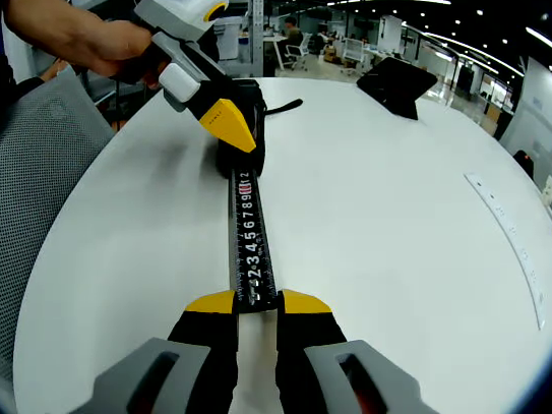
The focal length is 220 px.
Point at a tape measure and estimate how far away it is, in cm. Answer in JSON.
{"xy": [254, 286], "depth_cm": 11.2}
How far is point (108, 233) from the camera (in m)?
0.158
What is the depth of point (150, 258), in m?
0.144
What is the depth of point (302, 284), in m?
0.134
